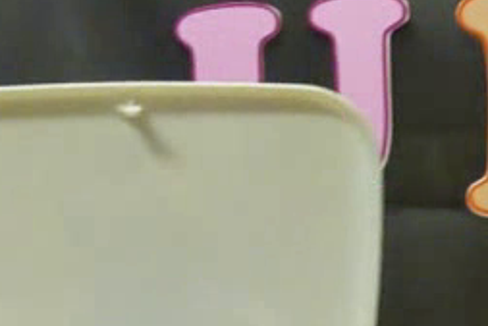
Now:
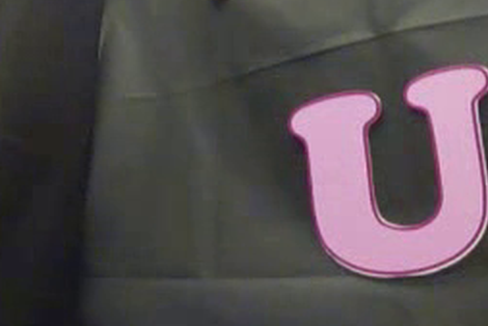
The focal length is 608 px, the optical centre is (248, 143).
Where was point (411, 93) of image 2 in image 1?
[317, 14]
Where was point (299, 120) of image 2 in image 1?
[188, 26]
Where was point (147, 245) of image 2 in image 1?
hidden
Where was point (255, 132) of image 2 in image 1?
[136, 32]
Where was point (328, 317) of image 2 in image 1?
hidden
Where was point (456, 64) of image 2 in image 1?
out of view
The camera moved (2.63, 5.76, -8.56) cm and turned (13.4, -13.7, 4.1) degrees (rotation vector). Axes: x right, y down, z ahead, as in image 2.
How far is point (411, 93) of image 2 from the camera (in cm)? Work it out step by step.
Same point in image 1: (317, 14)
Lens distortion: too large to triangulate
Depth ≈ 78.5 cm
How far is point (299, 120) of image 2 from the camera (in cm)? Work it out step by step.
Same point in image 1: (188, 26)
Lens distortion: too large to triangulate
Depth ≈ 87.5 cm
